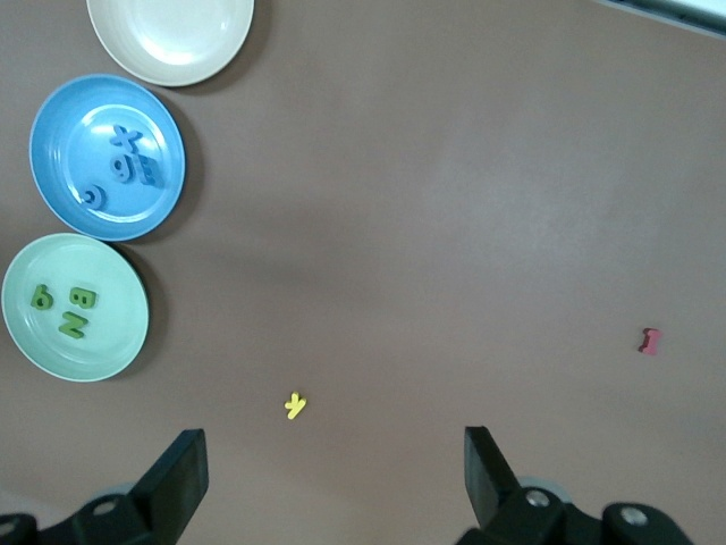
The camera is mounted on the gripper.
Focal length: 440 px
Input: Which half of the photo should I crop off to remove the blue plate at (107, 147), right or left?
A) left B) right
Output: A)
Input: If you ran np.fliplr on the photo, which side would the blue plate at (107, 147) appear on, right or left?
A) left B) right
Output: B)
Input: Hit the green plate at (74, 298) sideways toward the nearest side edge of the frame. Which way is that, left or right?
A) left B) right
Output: A)
